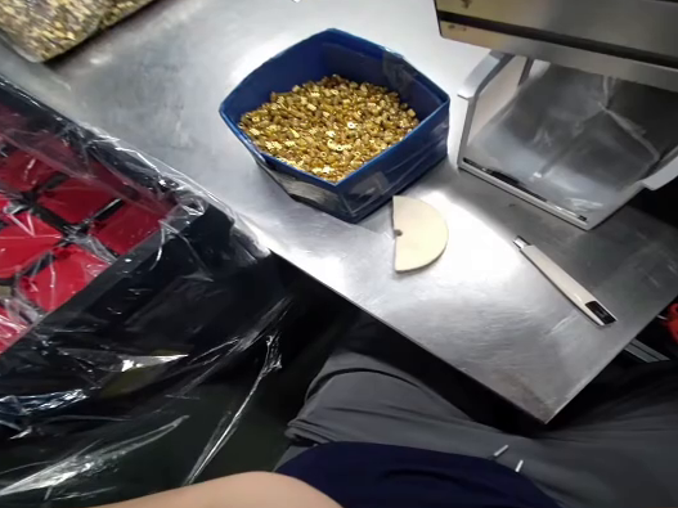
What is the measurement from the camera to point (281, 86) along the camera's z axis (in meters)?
0.43

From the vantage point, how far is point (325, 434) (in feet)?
1.18

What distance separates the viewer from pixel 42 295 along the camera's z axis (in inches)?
19.31

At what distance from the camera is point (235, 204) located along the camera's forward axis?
18.53 inches

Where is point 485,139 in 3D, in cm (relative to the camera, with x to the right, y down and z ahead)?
(14.7, -15.0, 40.8)

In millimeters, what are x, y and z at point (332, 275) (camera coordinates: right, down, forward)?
(-5, 30, 414)

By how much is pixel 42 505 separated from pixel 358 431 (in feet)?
0.93

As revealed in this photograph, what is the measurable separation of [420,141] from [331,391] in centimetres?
33.6

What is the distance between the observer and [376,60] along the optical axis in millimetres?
408

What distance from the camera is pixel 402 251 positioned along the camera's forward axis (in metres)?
0.39

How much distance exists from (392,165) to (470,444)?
35.3cm

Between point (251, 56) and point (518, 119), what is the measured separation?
311 millimetres

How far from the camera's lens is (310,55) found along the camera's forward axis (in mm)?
430

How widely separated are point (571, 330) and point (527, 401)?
100 mm

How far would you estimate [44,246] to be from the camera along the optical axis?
20.91 inches

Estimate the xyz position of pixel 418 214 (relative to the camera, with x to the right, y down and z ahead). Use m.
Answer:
(0.080, -0.051, 0.404)

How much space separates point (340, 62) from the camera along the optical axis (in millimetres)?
439
